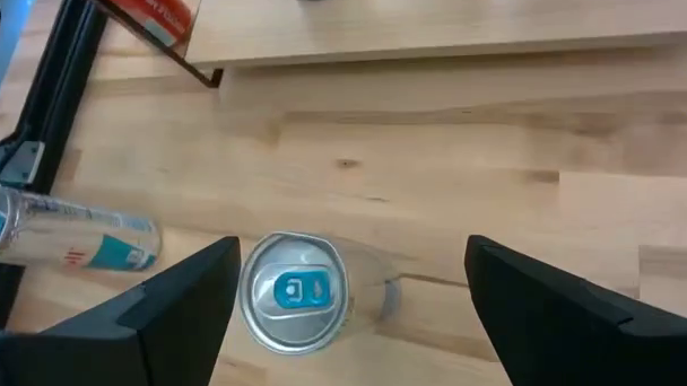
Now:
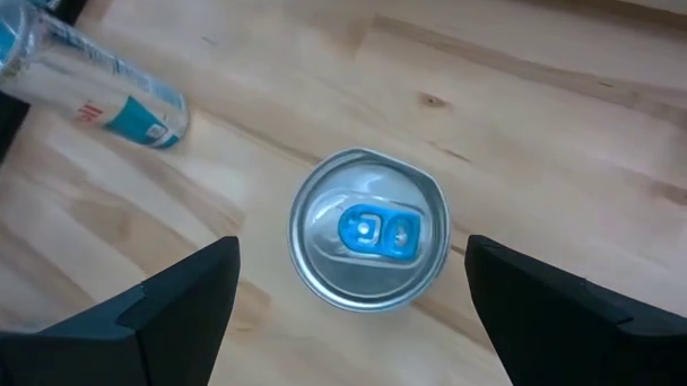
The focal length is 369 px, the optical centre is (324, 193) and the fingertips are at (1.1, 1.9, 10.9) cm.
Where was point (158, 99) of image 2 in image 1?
[130, 230]
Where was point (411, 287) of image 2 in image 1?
[333, 325]
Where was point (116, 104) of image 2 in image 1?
[95, 244]
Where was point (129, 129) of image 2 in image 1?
[110, 261]
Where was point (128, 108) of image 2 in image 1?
[105, 245]
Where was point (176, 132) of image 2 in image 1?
[152, 251]
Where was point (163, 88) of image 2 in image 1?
[132, 219]
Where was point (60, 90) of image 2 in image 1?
[46, 247]
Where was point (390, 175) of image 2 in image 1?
[302, 246]
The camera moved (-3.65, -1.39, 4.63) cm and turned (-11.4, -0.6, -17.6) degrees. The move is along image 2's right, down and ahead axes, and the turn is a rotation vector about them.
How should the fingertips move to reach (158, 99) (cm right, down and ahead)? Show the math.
Match in image 1: (130, 230)
Lens distortion: small, but there's too little parallax to triangulate reliably
Depth ~ 27.2 cm
Right of the camera = (x - centre x) * depth / focal length = (158 - 324) * 27.2 / 369 = -12.2 cm
Down from the camera = (y - centre y) * depth / focal length = (99 - 193) * 27.2 / 369 = -6.9 cm
From the fingertips = (right, down, depth) - fingertips = (-12.2, -6.9, 27.2) - (1.1, 1.9, 10.9) = (-13.3, -8.8, 16.3) cm
Between the fingers? no
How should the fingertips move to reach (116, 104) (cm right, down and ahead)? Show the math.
Match in image 1: (95, 244)
Lens distortion: small, but there's too little parallax to triangulate reliably
Depth ~ 24.2 cm
Right of the camera = (x - centre x) * depth / focal length = (116 - 324) * 24.2 / 369 = -13.6 cm
Down from the camera = (y - centre y) * depth / focal length = (104 - 193) * 24.2 / 369 = -5.8 cm
From the fingertips = (right, down, depth) - fingertips = (-13.6, -5.8, 24.2) - (1.1, 1.9, 10.9) = (-14.7, -7.7, 13.3) cm
Between the fingers? no
